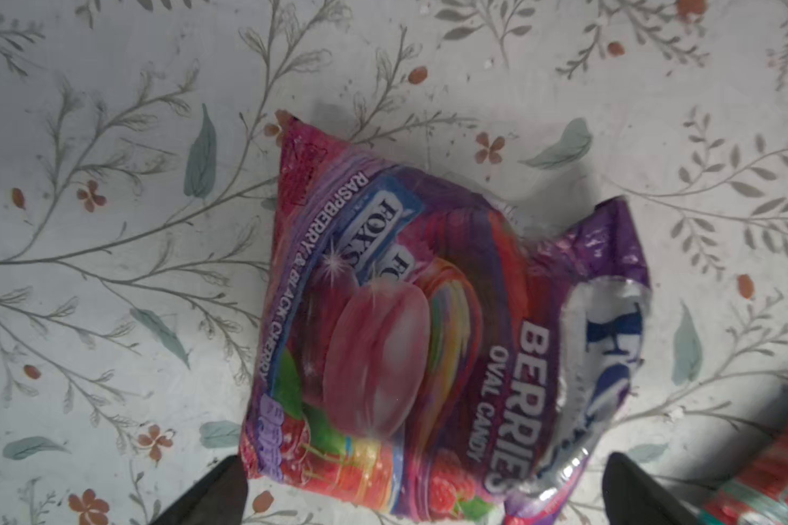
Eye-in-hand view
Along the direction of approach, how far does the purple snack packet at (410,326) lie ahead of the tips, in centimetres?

2.2

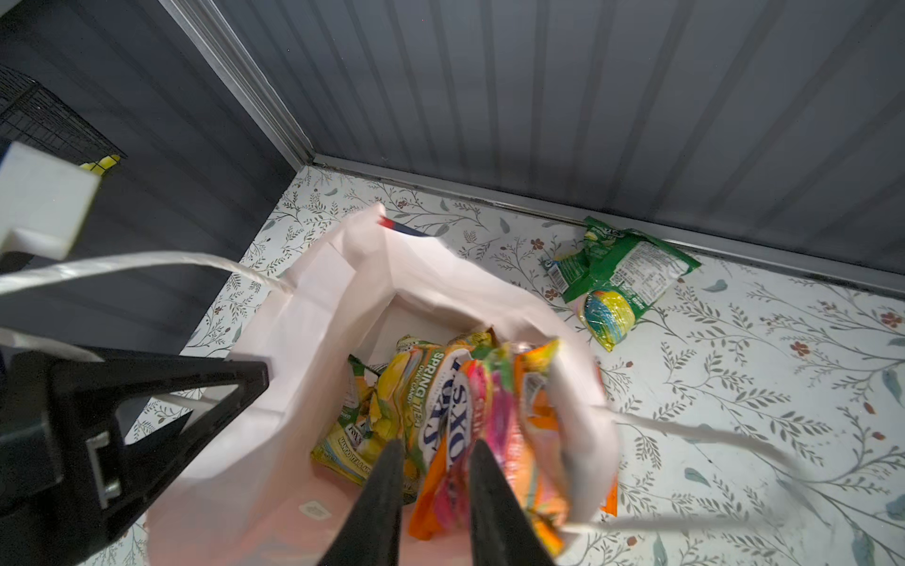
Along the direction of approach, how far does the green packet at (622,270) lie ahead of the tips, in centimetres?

27.4

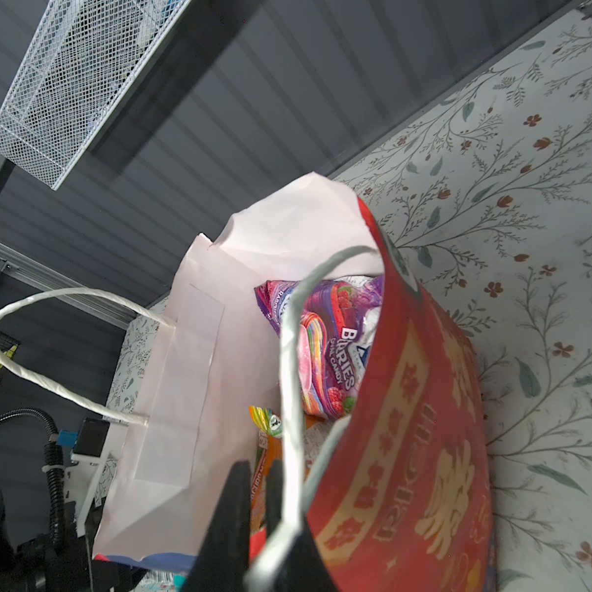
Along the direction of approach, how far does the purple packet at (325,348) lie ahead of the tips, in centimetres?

13.1

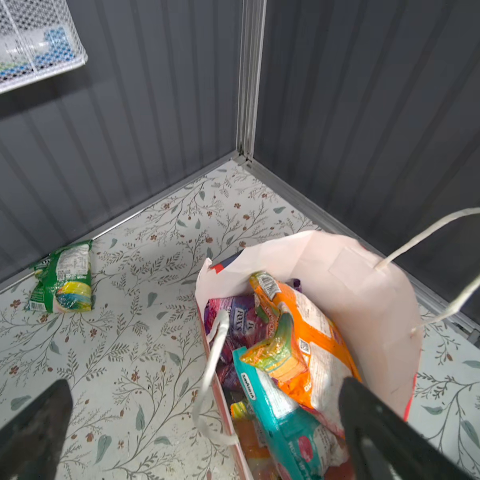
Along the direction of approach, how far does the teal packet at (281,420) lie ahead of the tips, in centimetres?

8.0

